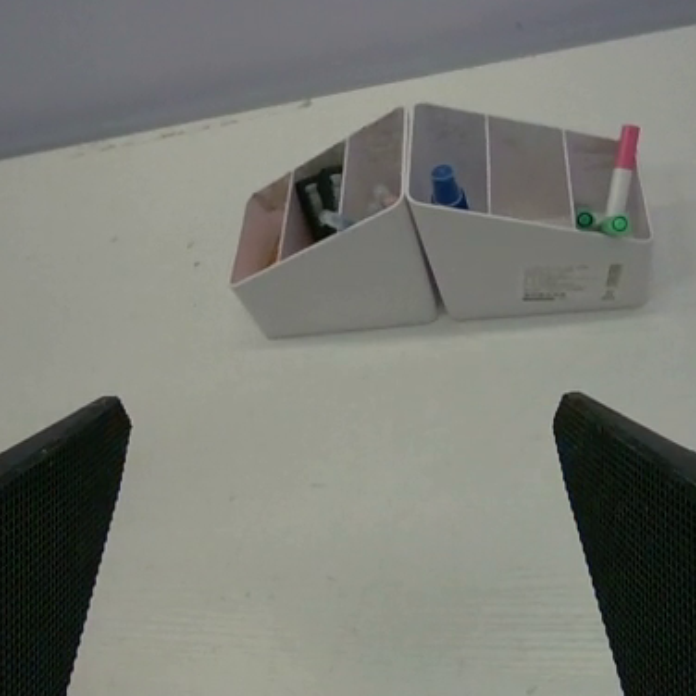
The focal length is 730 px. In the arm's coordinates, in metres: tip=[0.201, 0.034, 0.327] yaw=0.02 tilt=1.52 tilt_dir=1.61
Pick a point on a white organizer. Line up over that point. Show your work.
White organizer: pixel (519, 282)
Where the gripper would land: (514, 669)
Error right in the image ≈ 0.038 m
Error up in the image ≈ 0.233 m
Image right, in the arm's axes = (cos(yaw), sin(yaw)) = (cos(0.02), sin(0.02)) = (1.000, 0.020)
Image up, in the arm's axes = (-sin(yaw), cos(yaw)) = (-0.020, 1.000)
Move = error right × image right + error up × image up = 0.038 × (1.000, 0.020) + 0.233 × (-0.020, 1.000) = (0.033, 0.234) m
Goal = tip + move = (0.201, 0.034) + (0.033, 0.234) = (0.234, 0.268) m
Distance to move = √(0.033² + 0.234²) = 0.236 m
Lined up already (within 0.02 m)? 0.236 ≥ 0.02, so no
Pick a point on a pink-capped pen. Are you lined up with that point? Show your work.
Pink-capped pen: pixel (624, 167)
Where the gripper would land: (514, 669)
Error right in the image ≈ 0.121 m
Error up in the image ≈ 0.295 m
Image right, in the arm's axes = (cos(yaw), sin(yaw)) = (cos(0.02), sin(0.02)) = (1.000, 0.020)
Image up, in the arm's axes = (-sin(yaw), cos(yaw)) = (-0.020, 1.000)
Move = error right × image right + error up × image up = 0.121 × (1.000, 0.020) + 0.295 × (-0.020, 1.000) = (0.115, 0.297) m
Goal = tip + move = (0.201, 0.034) + (0.115, 0.297) = (0.316, 0.331) m
Distance to move = √(0.115² + 0.297²) = 0.318 m
Lined up (within 0.02 m)? 0.318 ≥ 0.02, so no
